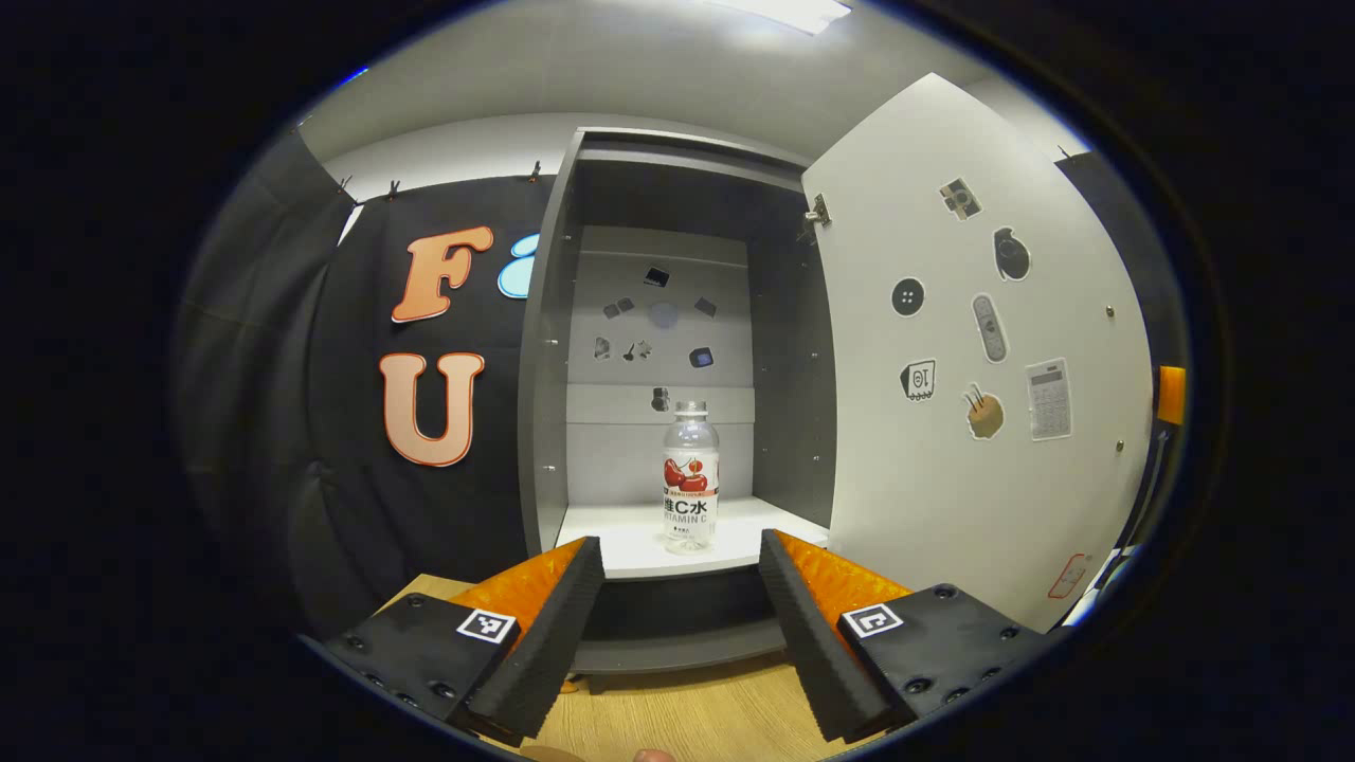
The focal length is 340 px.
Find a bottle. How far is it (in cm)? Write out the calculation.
Location: (689, 440)
Opposite edges: (664, 477), (718, 477)
Size in the image = 718 - 664 = 54 px
Physical size ~ 6.0 cm
Depth = focal length * physical size / size in the image = 340 * 6.0 / 54 = 37.8 cm
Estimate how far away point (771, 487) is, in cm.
56.1
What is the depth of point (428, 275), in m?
0.702
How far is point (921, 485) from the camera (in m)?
0.242
